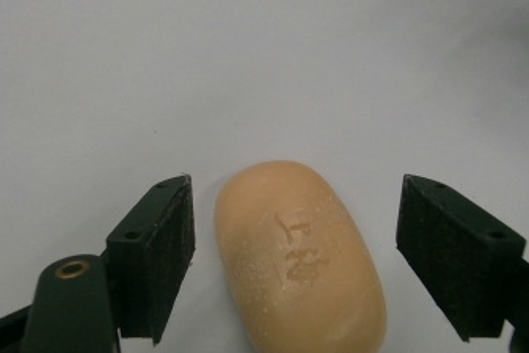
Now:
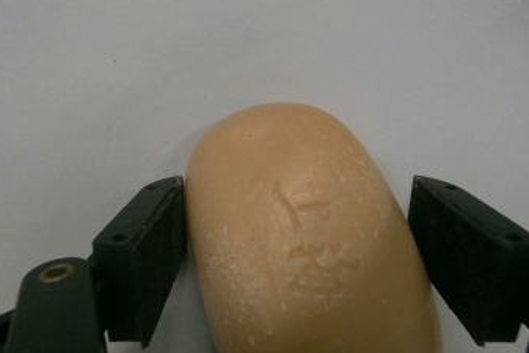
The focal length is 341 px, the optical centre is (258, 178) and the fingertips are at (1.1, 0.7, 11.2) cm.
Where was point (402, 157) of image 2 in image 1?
[361, 195]
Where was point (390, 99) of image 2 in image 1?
[351, 154]
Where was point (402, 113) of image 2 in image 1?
[360, 163]
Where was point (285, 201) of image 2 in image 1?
[282, 224]
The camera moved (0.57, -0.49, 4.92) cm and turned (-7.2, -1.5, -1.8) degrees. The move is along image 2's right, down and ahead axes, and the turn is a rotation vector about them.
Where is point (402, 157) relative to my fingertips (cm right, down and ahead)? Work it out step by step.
Same point in image 1: (361, 195)
Lens distortion: small
Corrected for the turn = (361, 195) rotated by (7.2, 1.5, 1.8) degrees = (371, 155)
Parallax in x = 371 - 402 = -31 px
Pixels from centre = 371 - 258 = 113 px
Depth = (focal length * move right - pixels from centre * move ahead) / parallax = (341 * 0.57 - 113 * 4.92) / (-31) = (194.37 - 555.96) / (-31) = -361.59 / (-31) = 11.7 cm
Right of the camera = (x - centre x) * depth / focal length = (402 - 258) * 11.7 / 341 = 4.9 cm
Down from the camera = (y - centre y) * depth / focal length = (157 - 178) * 11.7 / 341 = -0.7 cm
Offset = (right, down, depth) - fingertips = (4.9, -0.7, 11.7) - (1.1, 0.7, 11.2) = (3.8, -1.4, 0.5) cm
Between the fingers? maybe
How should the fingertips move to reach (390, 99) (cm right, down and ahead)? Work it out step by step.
Same point in image 1: (351, 154)
Lens distortion: small
Corrected for the turn = (351, 154) rotated by (7.2, 1.5, 1.8) degrees = (364, 113)
Parallax in x = 364 - 390 = -26 px
Pixels from centre = 364 - 258 = 106 px
Depth = (focal length * move right - pixels from centre * move ahead) / parallax = (341 * 0.57 - 106 * 4.92) / (-26) = (194.37 - 521.52) / (-26) = -327.15 / (-26) = 12.6 cm
Right of the camera = (x - centre x) * depth / focal length = (390 - 258) * 12.6 / 341 = 4.9 cm
Down from the camera = (y - centre y) * depth / focal length = (99 - 178) * 12.6 / 341 = -2.9 cm
Offset = (right, down, depth) - fingertips = (4.9, -2.9, 12.6) - (1.1, 0.7, 11.2) = (3.8, -3.6, 1.4) cm
Between the fingers? no
